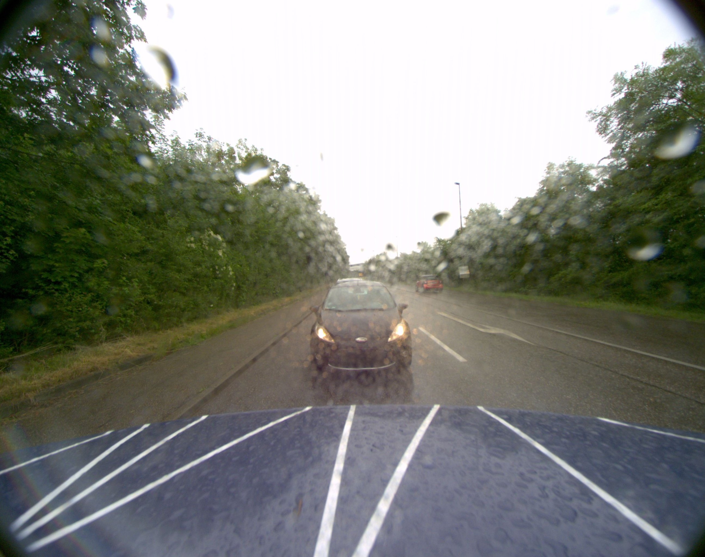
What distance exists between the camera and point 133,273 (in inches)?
247

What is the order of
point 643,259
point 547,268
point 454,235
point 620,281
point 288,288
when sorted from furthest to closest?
point 454,235, point 288,288, point 547,268, point 643,259, point 620,281

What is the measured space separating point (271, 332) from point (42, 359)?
445 centimetres

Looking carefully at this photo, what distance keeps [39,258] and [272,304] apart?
413 inches

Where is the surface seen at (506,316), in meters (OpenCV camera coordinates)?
(5.75, 1.32, 9.33)

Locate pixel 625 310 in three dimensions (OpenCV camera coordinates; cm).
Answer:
(981, 107, 894)

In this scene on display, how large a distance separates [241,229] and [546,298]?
16978 mm

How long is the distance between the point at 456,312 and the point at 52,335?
11.5 metres

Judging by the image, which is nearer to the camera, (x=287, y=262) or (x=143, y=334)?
(x=143, y=334)

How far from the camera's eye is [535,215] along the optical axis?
16016 millimetres

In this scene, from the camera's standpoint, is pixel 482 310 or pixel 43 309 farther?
pixel 482 310

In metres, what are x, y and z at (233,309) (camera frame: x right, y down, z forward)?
(-5.33, 1.23, 10.97)

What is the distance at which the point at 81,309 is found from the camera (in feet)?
15.8

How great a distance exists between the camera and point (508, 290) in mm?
17089

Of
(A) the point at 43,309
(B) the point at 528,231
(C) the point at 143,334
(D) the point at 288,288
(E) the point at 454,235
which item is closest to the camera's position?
(A) the point at 43,309

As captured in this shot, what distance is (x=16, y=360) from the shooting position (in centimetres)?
432

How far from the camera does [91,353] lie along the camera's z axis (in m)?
5.00

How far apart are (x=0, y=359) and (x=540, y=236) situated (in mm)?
20868

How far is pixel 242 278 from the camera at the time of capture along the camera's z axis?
11.5 metres

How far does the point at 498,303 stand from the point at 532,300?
1827mm

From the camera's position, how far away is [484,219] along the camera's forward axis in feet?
65.0

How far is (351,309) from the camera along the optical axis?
247 inches
